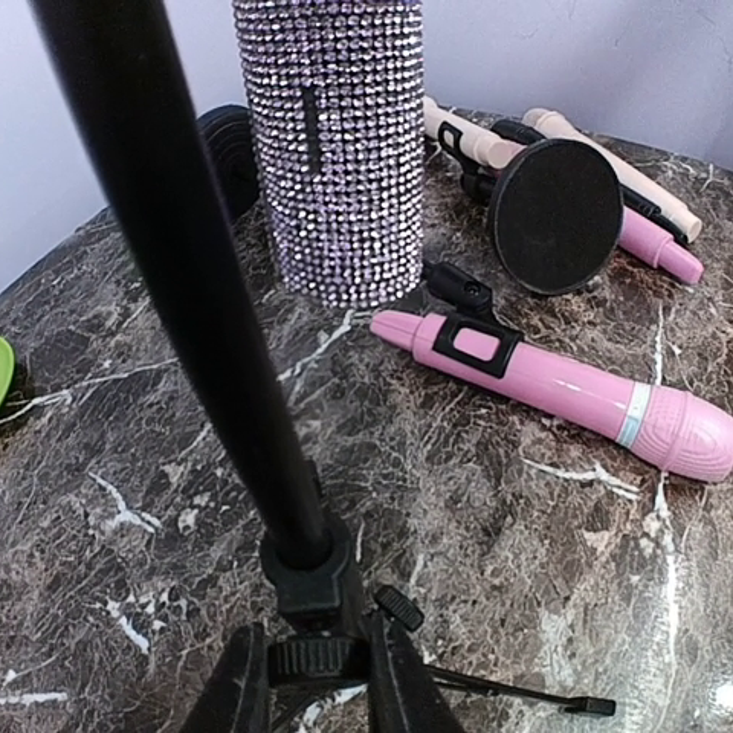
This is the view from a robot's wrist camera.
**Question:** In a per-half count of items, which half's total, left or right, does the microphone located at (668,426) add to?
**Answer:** right

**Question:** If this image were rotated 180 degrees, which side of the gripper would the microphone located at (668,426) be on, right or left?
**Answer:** left

